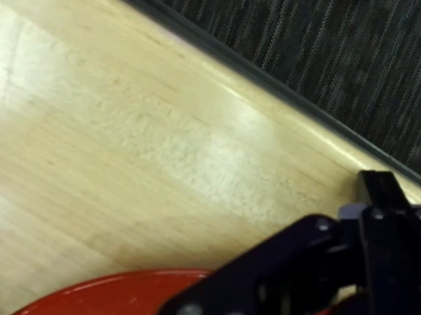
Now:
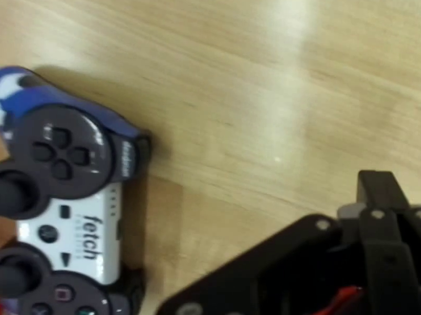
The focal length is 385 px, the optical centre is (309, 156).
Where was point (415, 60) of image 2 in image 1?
hidden
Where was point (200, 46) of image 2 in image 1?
[55, 232]
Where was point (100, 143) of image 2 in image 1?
out of view
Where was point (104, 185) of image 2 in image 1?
out of view
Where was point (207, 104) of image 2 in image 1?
hidden
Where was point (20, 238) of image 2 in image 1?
out of view
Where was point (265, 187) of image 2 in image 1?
out of view
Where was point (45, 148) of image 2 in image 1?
out of view
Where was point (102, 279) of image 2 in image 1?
out of view
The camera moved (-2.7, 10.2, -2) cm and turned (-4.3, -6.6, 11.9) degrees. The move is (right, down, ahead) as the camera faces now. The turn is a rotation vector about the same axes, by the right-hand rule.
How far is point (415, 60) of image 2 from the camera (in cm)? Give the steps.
Same point in image 1: hidden, so can't triangulate
Depth by eye ≈ 20.2 cm
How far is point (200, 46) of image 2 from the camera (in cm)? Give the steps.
Same point in image 1: (55, 232)
Lens distortion: small
Corrected for the turn = (55, 232) rotated by (4.3, 6.6, -11.9) degrees = (134, 241)
Disparity in y = 241 − 46 = 195 px
Pixels from centre = 241 − 156 = 85 px
Depth = (focal length × move down − pixels from centre × move ahead) ÷ disparity = (385 × 10.2 − 85 × (-2)) ÷ 195 = (3927 − (-170)) ÷ 195 = 4097 ÷ 195 = 21.0 cm
